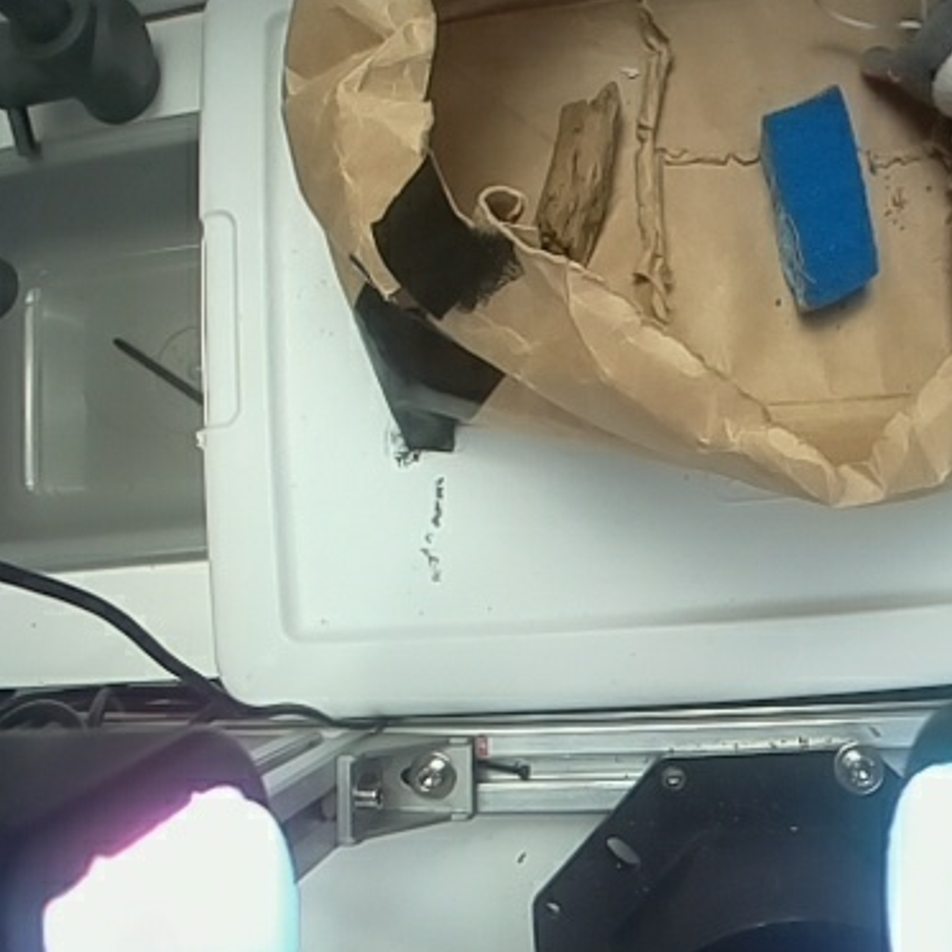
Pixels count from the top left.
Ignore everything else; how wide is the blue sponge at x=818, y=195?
3 centimeters
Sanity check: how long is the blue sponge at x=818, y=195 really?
7 centimeters
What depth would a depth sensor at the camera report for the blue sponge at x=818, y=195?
27 centimeters
